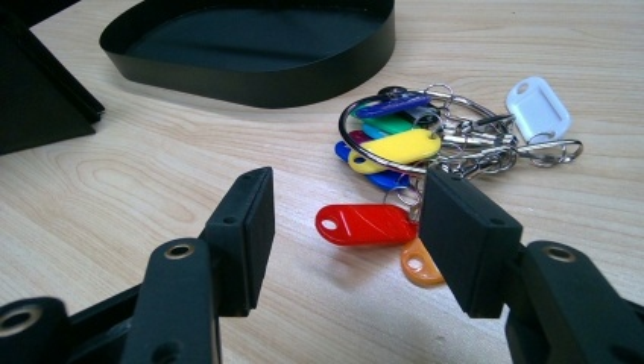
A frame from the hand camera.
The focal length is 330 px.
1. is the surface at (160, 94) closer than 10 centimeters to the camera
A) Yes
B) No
B
